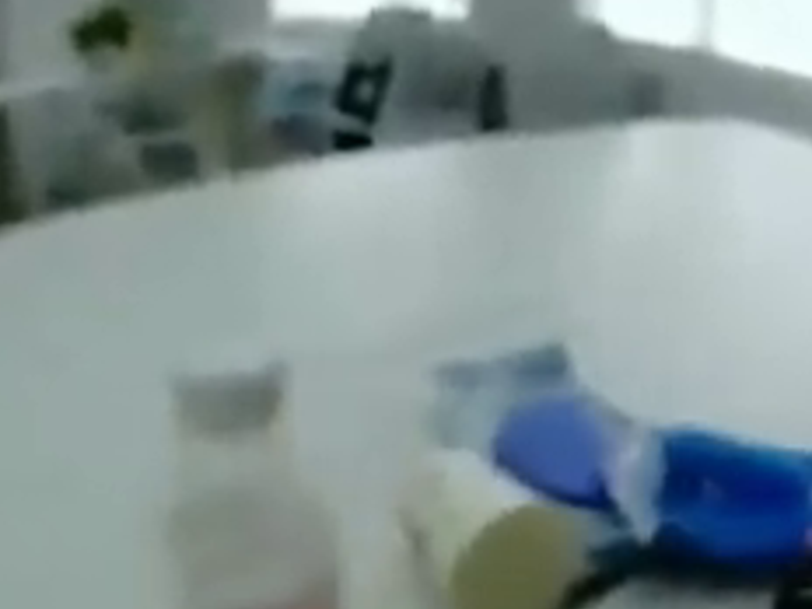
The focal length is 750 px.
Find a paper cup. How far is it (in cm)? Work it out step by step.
Location: (498, 551)
Edge pixels: (445, 600), (523, 488)
Size in pixels = sqrt((523 - 445)**2 + (600 - 488)**2) = 136 px
Actual size ~ 5.9 cm
Distance = focal length * actual size / size in pixels = 750 * 5.9 / 136 = 32.5 cm
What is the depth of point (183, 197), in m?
1.008
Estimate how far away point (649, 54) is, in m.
2.553
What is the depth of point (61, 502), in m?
0.420
